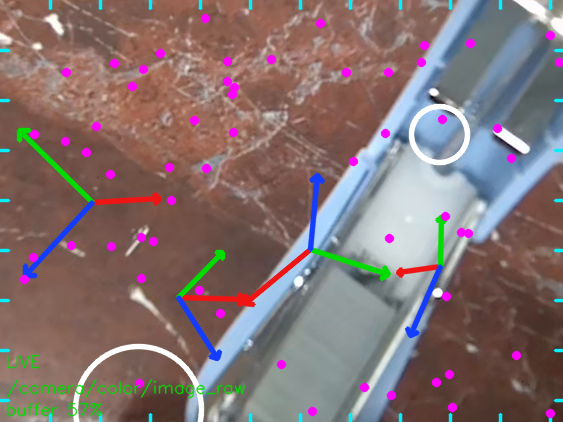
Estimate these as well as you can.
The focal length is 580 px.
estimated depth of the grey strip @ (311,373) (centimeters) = 9.3
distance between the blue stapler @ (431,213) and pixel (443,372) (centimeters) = 2.9
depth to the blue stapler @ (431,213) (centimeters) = 9.6
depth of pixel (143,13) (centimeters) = 11.5
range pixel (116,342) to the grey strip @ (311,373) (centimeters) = 3.6
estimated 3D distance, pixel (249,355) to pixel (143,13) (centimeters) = 6.6
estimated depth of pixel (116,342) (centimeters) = 10.6
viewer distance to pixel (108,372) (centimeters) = 10.6
